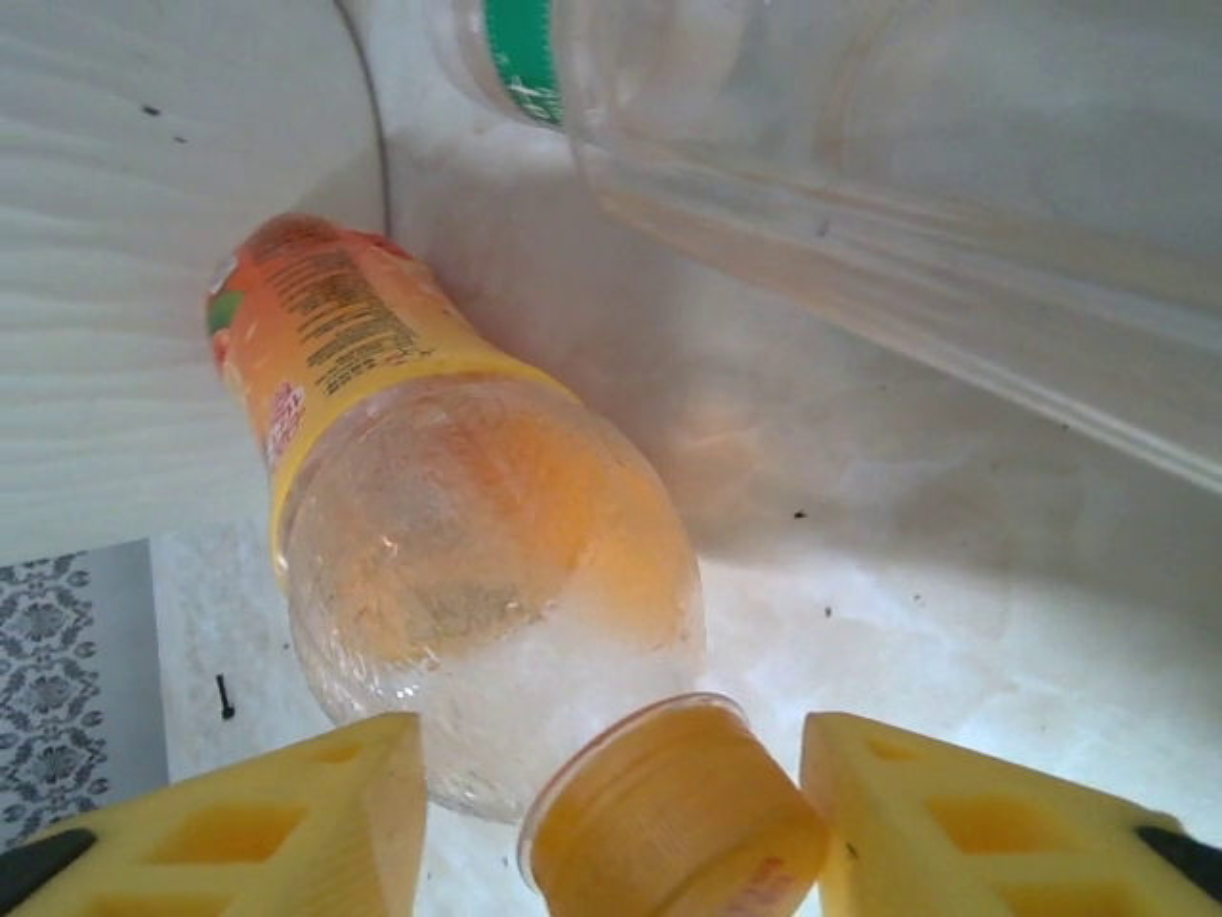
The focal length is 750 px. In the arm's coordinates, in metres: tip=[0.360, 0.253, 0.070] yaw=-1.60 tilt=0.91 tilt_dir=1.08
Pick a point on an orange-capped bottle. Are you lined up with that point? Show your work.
Orange-capped bottle: at (461, 554)
Going straight down, the gripper lands at: (616, 750)
Gap right in the picture ≈ -0.017 m
Gap up in the picture ≈ 0.024 m
Picture right, in the arm's axes = (cos(yaw), sin(yaw)) = (cos(-1.60), sin(-1.60)) = (-0.029, -1.000)
Picture up, in the arm's axes = (-sin(yaw), cos(yaw)) = (1.000, -0.029)
Move = gap right × picture right + gap up × picture up = -0.017 × (-0.029, -1.000) + 0.024 × (1.000, -0.029) = (0.024, 0.016) m
New position = tip + move = (0.360, 0.253) + (0.024, 0.016) = (0.384, 0.269) m
Distance to move = √(0.024² + 0.016²) = 0.029 m
Lined up (within 0.02 m)? 0.029 ≥ 0.02, so no
